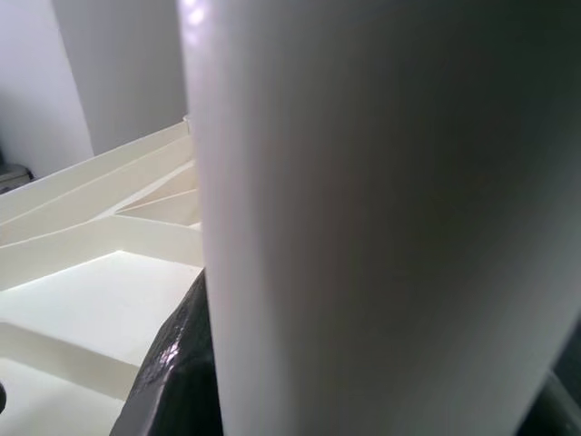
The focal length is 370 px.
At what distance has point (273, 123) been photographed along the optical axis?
62 mm

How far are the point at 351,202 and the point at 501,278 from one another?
0.109ft

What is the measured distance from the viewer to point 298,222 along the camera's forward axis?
0.07 meters

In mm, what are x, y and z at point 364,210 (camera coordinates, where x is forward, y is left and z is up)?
(62, -13, 1)

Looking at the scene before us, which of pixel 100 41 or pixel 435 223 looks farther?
pixel 100 41

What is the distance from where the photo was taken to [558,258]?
0.234ft

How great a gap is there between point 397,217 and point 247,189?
0.090 ft

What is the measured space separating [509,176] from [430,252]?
18 mm

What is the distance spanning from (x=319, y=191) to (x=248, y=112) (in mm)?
18

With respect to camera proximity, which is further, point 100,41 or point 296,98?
point 100,41

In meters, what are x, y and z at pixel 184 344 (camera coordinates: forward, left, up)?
(0.076, 0.022, -0.027)

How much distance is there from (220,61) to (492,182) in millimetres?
50

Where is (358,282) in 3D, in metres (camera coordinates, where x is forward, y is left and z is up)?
(0.066, -0.012, -0.012)

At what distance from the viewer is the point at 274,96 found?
0.06 meters

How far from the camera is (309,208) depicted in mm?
64

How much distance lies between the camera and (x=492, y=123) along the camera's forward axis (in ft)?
0.19

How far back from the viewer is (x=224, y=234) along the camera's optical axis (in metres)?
0.08

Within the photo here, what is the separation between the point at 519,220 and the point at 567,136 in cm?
1.5

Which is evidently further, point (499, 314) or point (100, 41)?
point (100, 41)

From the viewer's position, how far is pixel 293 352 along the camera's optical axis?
7.4 centimetres

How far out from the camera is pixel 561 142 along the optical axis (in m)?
0.06
